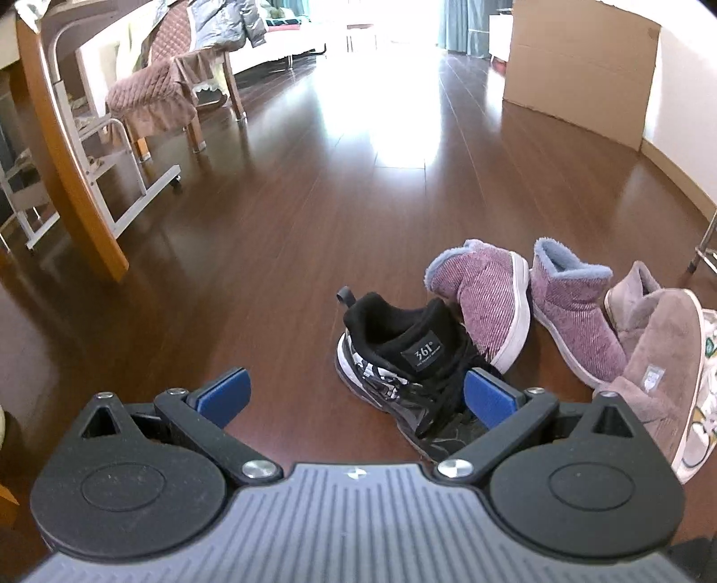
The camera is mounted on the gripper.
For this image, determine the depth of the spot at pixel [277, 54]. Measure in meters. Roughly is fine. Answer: Somewhere near 2.19 m.
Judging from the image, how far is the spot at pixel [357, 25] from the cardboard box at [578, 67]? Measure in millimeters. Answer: I get 3051 mm.
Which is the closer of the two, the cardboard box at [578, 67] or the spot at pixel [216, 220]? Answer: The spot at pixel [216, 220] sits closer.
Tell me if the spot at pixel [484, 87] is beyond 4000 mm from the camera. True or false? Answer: false
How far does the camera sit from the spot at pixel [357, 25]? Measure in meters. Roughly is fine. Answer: 2.99 m from the camera.
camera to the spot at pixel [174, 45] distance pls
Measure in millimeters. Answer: It's roughly 1015 mm from the lens.
